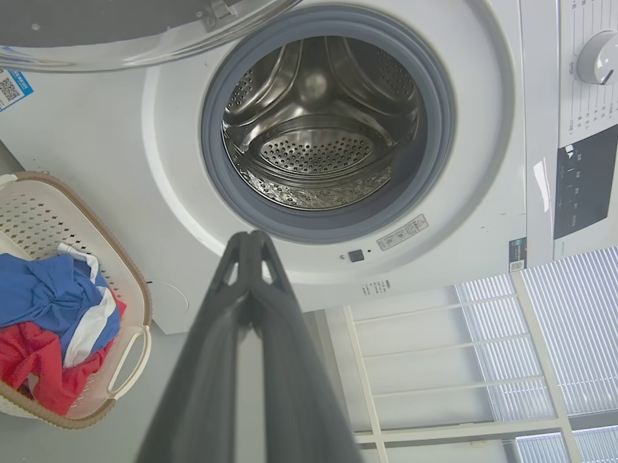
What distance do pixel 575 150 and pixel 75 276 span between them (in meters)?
0.708

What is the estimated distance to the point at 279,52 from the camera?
0.408m

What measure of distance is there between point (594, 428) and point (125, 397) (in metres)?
2.038

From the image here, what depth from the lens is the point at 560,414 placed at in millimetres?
1648

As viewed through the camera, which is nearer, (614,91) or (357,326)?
(614,91)

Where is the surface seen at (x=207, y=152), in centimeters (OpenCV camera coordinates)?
(-15.2, -11.9, 47.0)

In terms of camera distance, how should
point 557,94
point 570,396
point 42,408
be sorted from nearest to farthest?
1. point 42,408
2. point 557,94
3. point 570,396

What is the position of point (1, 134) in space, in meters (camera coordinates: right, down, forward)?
(-0.481, -0.152, 0.438)

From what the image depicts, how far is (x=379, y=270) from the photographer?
1.906 feet

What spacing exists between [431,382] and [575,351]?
2.208 feet

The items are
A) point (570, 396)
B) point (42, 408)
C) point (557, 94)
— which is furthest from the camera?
point (570, 396)

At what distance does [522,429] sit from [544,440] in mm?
96

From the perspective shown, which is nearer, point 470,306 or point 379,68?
point 379,68

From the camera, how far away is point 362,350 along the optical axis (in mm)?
1967

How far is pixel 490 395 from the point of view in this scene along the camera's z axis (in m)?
1.753

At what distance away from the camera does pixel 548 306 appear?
68.25 inches

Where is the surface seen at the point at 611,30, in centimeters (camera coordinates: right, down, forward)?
(34.0, -22.6, 38.2)

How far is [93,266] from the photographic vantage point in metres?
0.467

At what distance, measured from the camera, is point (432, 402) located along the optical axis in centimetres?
182.3

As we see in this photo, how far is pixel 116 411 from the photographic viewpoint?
56.7cm

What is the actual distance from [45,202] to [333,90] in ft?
1.419

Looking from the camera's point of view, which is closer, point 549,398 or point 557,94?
point 557,94

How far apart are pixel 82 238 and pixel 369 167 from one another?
17.71 inches
